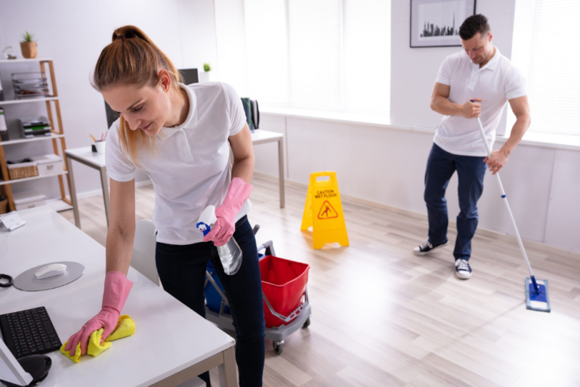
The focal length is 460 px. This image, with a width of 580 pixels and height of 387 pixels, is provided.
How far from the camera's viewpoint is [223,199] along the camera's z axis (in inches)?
55.4

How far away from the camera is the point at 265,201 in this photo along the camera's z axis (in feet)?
15.2

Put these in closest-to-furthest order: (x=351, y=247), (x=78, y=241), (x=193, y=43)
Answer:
(x=78, y=241) < (x=351, y=247) < (x=193, y=43)

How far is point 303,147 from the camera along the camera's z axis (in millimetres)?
4969

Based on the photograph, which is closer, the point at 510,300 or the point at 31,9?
the point at 510,300

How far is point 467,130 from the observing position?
2.83 metres

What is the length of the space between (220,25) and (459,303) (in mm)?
4479

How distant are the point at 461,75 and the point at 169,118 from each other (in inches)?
83.8

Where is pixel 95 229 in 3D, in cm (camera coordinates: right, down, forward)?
(-171, 32, 402)

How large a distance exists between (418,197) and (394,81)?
3.34ft

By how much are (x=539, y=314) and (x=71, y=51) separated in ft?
15.5

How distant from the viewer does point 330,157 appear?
15.3 ft

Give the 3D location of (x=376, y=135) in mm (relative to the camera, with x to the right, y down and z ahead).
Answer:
(786, -525, 4152)

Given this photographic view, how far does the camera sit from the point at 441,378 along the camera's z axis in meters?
2.03

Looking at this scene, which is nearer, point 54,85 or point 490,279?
point 490,279

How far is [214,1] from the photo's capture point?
5.55m

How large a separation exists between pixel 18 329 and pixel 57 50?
4162 millimetres

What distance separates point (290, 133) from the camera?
5090 millimetres

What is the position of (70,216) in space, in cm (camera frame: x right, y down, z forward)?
(-213, 22, 444)

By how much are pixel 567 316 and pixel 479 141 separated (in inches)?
42.8

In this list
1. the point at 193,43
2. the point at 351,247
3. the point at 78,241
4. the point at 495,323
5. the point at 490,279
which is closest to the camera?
the point at 78,241

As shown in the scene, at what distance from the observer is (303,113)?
505 cm

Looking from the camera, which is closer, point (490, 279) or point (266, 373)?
point (266, 373)
